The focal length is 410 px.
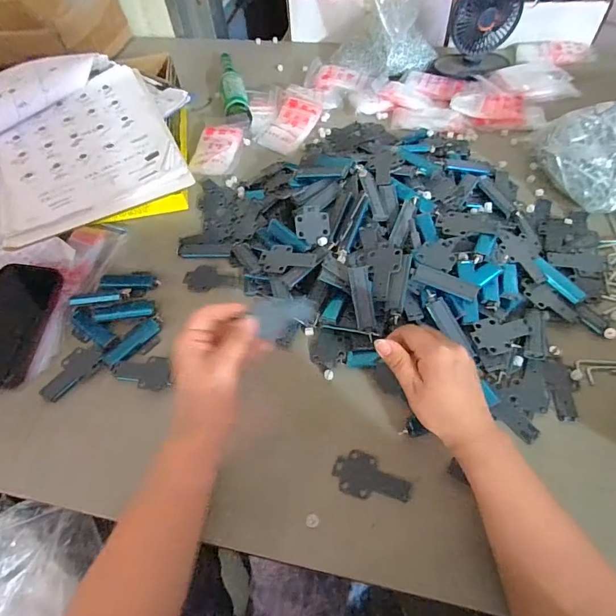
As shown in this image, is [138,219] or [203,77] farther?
[203,77]

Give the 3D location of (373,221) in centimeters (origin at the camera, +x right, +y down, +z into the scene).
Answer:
(8.5, -11.2, 53.2)

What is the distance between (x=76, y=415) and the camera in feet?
1.568

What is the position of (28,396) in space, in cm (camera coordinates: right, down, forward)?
(-33.3, 10.5, 48.9)

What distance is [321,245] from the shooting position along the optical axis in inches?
21.05

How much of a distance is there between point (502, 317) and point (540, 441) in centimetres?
13.7

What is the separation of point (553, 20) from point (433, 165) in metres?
0.548

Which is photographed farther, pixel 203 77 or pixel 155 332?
pixel 203 77

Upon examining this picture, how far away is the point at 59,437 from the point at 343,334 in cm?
34.7

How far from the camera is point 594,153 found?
0.562 m

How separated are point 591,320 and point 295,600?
48.3cm

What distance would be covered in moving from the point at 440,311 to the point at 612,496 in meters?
0.241

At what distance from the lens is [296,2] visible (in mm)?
893

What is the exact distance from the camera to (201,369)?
37.3 centimetres

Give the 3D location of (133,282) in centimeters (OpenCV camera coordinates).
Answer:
(-24.2, -3.6, 57.0)

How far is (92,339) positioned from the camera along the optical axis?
1.692ft

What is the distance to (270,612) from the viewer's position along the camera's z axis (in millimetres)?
482

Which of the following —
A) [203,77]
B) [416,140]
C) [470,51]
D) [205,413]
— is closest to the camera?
[205,413]

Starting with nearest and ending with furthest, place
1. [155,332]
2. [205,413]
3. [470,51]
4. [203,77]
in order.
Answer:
[205,413]
[155,332]
[470,51]
[203,77]

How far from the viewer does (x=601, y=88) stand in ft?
3.346

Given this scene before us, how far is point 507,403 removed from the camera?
1.471 ft

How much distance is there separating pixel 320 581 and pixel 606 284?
51.3cm

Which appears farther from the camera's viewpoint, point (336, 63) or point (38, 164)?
point (336, 63)
